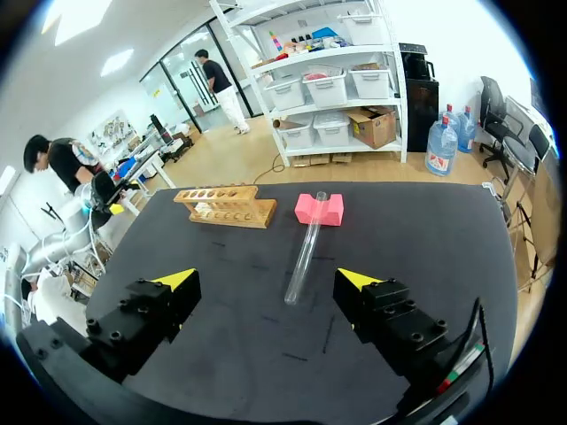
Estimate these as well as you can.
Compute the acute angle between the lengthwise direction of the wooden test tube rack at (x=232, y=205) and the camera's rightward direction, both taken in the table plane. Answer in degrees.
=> 18
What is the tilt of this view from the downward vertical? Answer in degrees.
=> 45
